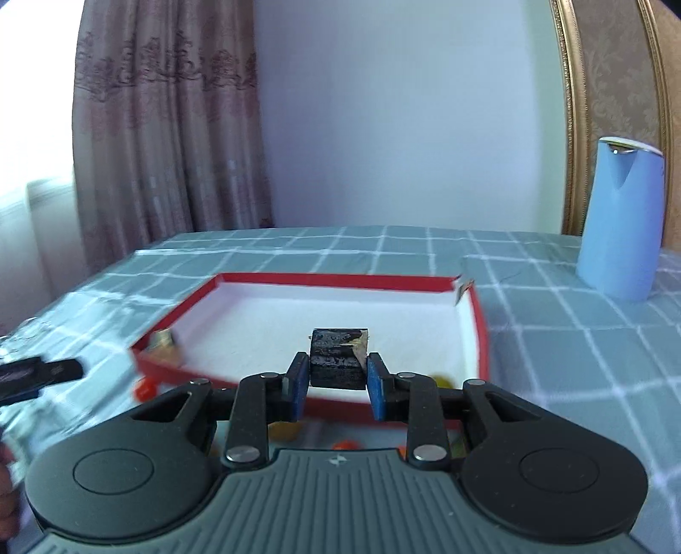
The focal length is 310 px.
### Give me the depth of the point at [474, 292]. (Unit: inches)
12.3 inches from the camera.

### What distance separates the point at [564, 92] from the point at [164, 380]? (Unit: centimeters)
roughly 113.0 centimeters

